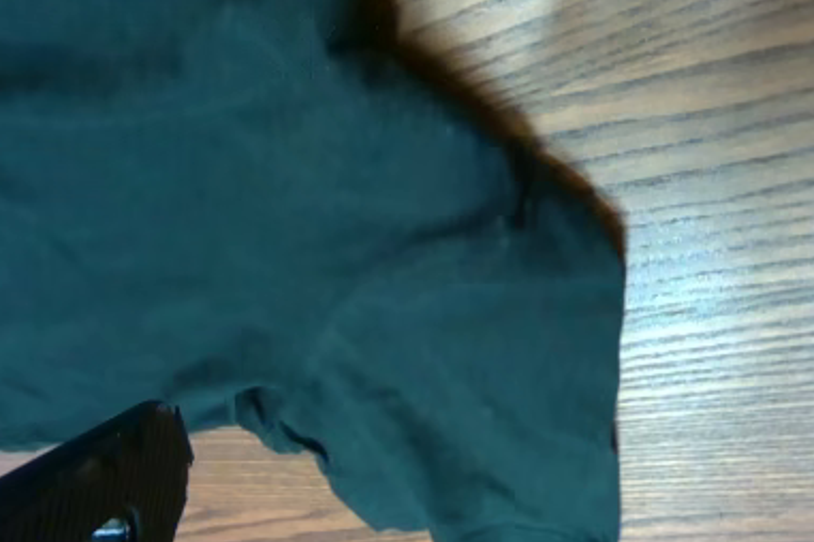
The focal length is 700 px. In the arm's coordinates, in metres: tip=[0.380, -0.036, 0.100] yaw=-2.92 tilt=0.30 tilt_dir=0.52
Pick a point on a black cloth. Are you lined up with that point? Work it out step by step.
Black cloth: pixel (169, 210)
Going straight down, the gripper lands at: (623, 129)
Gap right in the image ≈ -0.160 m
Gap up in the image ≈ -0.054 m
Image right, in the arm's axes = (cos(yaw), sin(yaw)) = (cos(-2.92), sin(-2.92)) = (-0.976, -0.220)
Image up, in the arm's axes = (-sin(yaw), cos(yaw)) = (0.220, -0.976)
Move = gap right × image right + gap up × image up = -0.160 × (-0.976, -0.220) + (-0.054) × (0.220, -0.976) = (0.144, 0.088) m
Goal = tip + move = (0.380, -0.036) + (0.144, 0.088) = (0.524, 0.052) m
Distance to move = √(0.144² + 0.088²) = 0.169 m
Lined up (within 0.02 m)? 0.169 ≥ 0.02, so no
